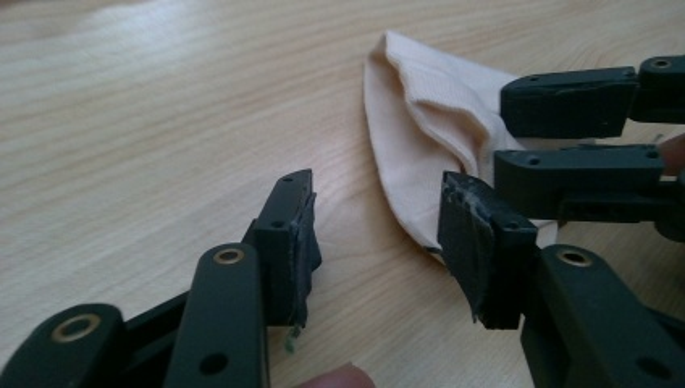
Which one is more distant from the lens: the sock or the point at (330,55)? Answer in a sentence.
Between the point at (330,55) and the sock, the one that lies farther from the camera is the point at (330,55).

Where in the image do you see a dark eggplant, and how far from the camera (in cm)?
I'd need a view that shows the dark eggplant, and this one doesn't.

